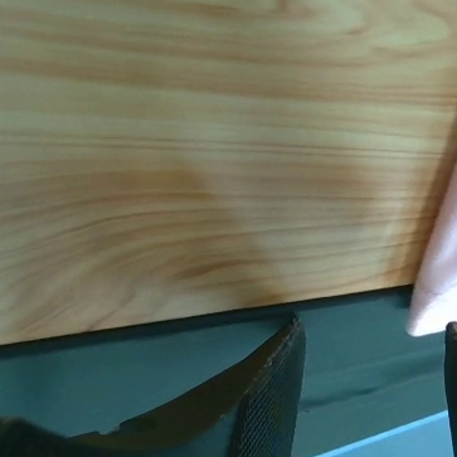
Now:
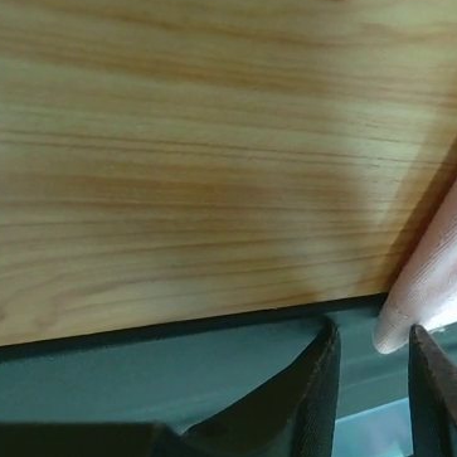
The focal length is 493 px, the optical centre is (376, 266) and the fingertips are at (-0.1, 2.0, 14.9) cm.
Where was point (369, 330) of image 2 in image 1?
[401, 321]
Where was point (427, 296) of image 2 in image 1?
[448, 273]
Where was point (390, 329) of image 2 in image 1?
[422, 310]
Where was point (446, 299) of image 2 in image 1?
out of view
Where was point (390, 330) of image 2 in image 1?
[422, 311]
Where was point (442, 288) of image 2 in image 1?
out of view
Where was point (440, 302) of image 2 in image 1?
out of view
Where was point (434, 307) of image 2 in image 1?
out of view
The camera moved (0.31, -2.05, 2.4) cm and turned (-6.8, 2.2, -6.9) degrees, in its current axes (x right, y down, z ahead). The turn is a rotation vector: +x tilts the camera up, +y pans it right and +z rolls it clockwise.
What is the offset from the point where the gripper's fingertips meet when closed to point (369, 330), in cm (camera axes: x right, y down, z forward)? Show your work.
Same point in image 1: (401, 321)
Lens distortion: small
Corrected for the turn = (401, 321) rotated by (6.8, -2.2, 6.9) degrees = (379, 264)
Parallax in y = 264 - 330 = -66 px
Pixels from centre = 264 - 266 = -2 px
Depth = (focal length * move down - pixels from centre * move ahead) / parallax = (493 * (-2.05) - (-2) * 2.4) / (-66) = (-1010.65 - (-4.8)) / (-66) = -1005.85 / (-66) = 15.2 cm
Right of the camera = (x - centre x) * depth / focal length = (369 - 376) * 15.2 / 493 = -0.2 cm
Down from the camera = (y - centre y) * depth / focal length = (330 - 266) * 15.2 / 493 = 2.0 cm
Offset = (right, down, depth) - fingertips = (-0.2, 2.0, 15.2) - (-0.1, 2.0, 14.9) = (-0.1, 0.0, 0.3) cm
Between the fingers? yes
